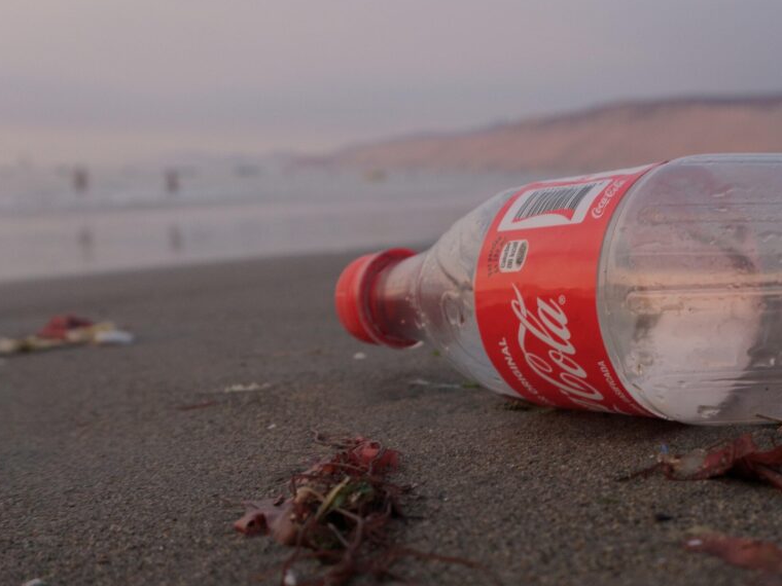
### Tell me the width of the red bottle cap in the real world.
1 in, roughly.

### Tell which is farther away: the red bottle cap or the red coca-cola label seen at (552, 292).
The red bottle cap is further away.

